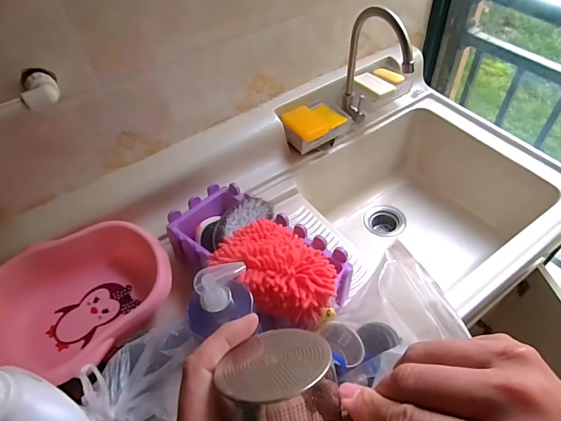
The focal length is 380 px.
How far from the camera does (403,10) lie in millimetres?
984

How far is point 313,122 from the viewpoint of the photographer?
874 millimetres

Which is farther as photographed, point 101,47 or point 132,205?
point 132,205

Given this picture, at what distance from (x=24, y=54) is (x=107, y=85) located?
12.6 cm

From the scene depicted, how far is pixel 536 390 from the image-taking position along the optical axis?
16.0cm

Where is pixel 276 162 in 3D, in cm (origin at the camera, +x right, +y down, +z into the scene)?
(-0.8, -11.1, 88.4)

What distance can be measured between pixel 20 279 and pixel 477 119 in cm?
105.1

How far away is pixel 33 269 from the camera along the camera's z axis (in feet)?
2.192

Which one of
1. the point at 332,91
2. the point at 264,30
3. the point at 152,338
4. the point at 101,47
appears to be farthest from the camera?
the point at 332,91

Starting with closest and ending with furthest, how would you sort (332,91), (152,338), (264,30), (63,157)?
1. (152,338)
2. (63,157)
3. (264,30)
4. (332,91)

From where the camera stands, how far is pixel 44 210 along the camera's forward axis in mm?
709

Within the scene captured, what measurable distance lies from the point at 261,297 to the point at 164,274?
0.208 meters

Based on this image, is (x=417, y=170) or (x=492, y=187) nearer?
(x=492, y=187)

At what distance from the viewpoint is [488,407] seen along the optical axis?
16.4 centimetres

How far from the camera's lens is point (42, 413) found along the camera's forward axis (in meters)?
0.402

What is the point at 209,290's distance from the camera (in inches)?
17.14

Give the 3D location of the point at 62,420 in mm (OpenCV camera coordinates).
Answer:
(-229, 220, 413)

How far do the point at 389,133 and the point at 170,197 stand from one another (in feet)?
2.119

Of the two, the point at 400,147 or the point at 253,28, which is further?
the point at 400,147

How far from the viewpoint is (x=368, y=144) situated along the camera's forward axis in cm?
110.2

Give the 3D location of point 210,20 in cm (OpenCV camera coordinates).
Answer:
(-12.9, -35.0, 71.5)

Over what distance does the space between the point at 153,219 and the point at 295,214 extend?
0.295 meters

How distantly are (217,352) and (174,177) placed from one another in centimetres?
63.2
